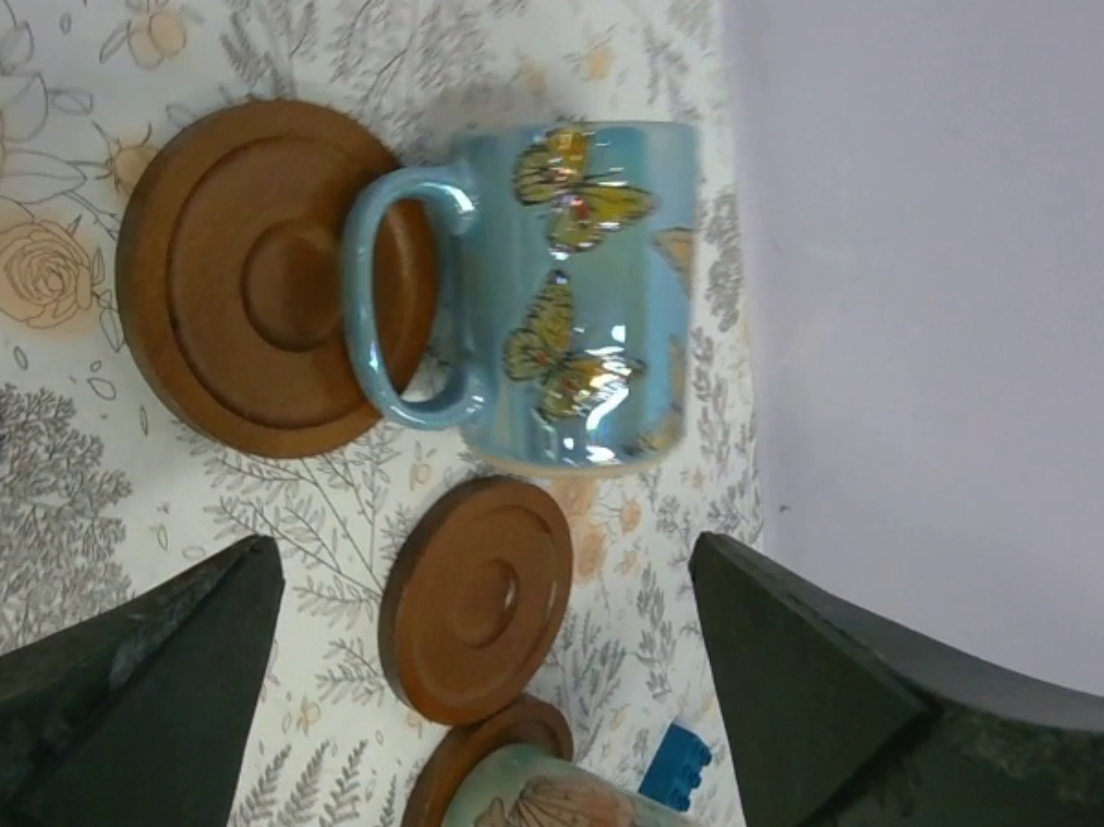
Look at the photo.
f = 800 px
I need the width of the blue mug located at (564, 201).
11.2 centimetres
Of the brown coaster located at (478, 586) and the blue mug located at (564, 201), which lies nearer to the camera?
the blue mug
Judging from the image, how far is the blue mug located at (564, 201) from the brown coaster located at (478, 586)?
16.8 centimetres
